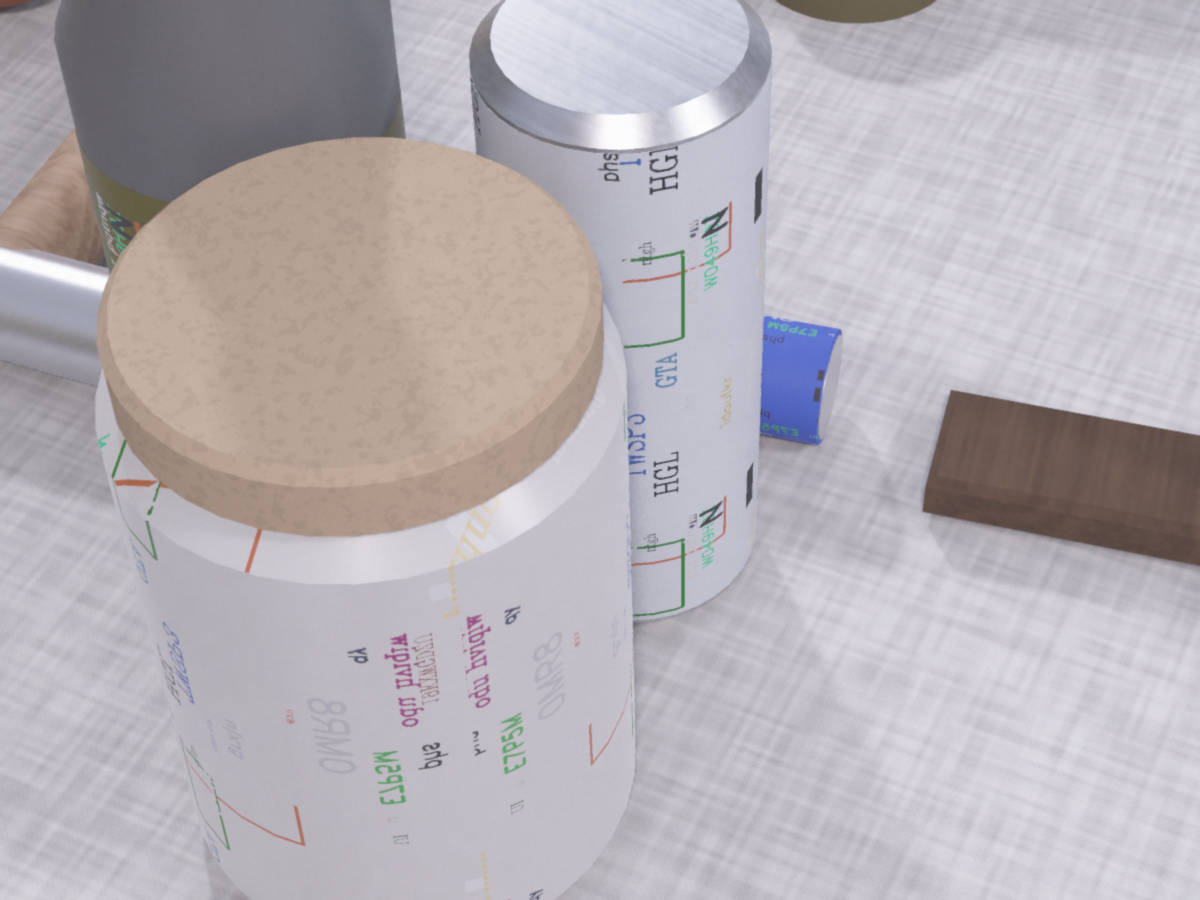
How far does the camera sit from the jar at (379, 520)? About 35.4 cm
Is the can at (662, 239) farther from the camera than the spot at pixel (977, 257), or is it the other way around? The spot at pixel (977, 257)
Compute the norm of the vector from the jar at (379, 520) to the can at (662, 239). About 8.7 cm
What's the range from the camera to the spot at pixel (541, 316)? About 36.8 cm
Which of these two is further from the camera: the spot at pixel (636, 609), the spot at pixel (270, 523)? The spot at pixel (636, 609)
is the spot at pixel (993, 265) further away than 20 cm from cam
True or false? True
Say which is nearer to the lens: the spot at pixel (420, 765) or the spot at pixel (1198, 739). The spot at pixel (420, 765)
Q: distance between the spot at pixel (977, 257) and the spot at pixel (993, 265)? About 0.5 cm
